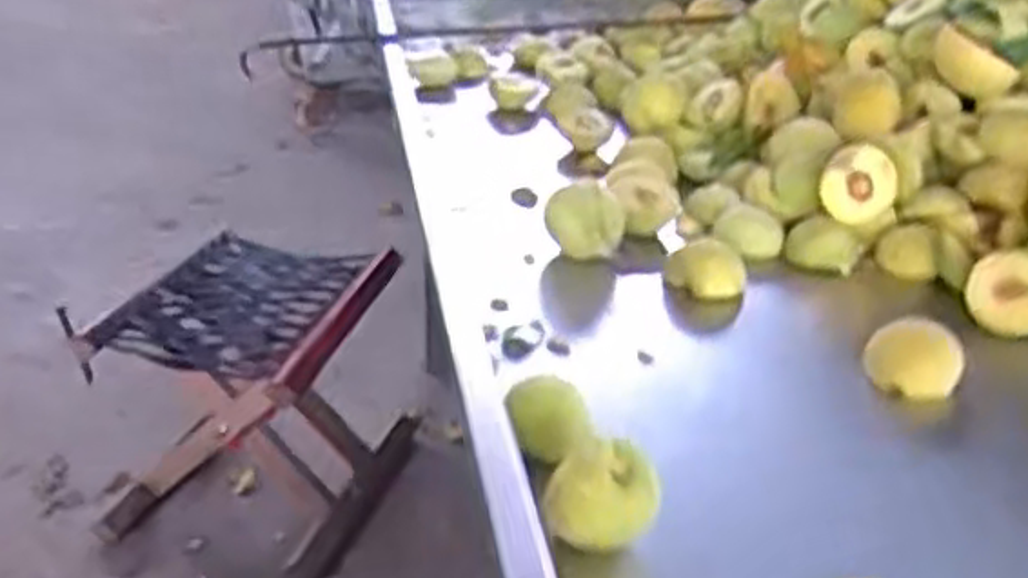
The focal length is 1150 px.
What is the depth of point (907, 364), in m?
0.757
